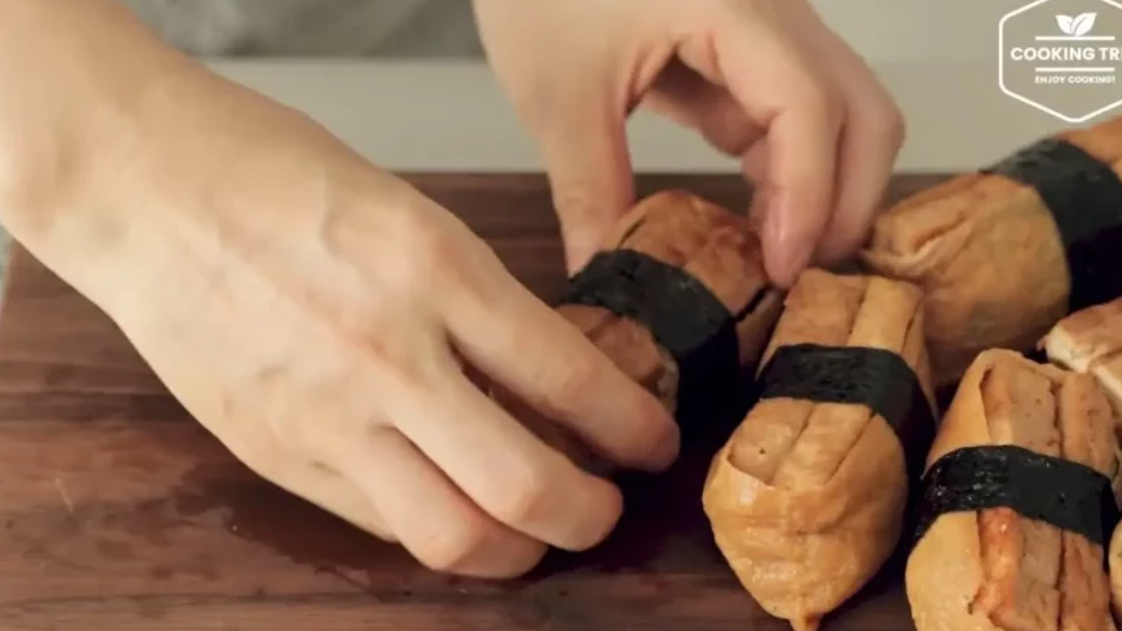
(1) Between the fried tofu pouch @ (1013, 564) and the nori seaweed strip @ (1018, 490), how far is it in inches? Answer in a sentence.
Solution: Taking depth into account, the nori seaweed strip @ (1018, 490) and the fried tofu pouch @ (1013, 564) are 0.8 inches apart.
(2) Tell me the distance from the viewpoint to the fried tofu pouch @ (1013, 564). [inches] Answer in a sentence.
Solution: The fried tofu pouch @ (1013, 564) has a depth from the camera of 20.7 inches.
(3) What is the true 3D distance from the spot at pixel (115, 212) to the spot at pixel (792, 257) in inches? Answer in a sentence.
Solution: The vector from the spot at pixel (115, 212) to the spot at pixel (792, 257) has a length of 6.9 inches.
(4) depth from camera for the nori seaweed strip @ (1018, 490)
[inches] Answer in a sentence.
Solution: The camera sees the nori seaweed strip @ (1018, 490) at a depth of 21.2 inches.
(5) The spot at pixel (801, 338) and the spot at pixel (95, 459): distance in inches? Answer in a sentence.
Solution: As the crow flies, the spot at pixel (801, 338) to the spot at pixel (95, 459) is 7.1 inches.
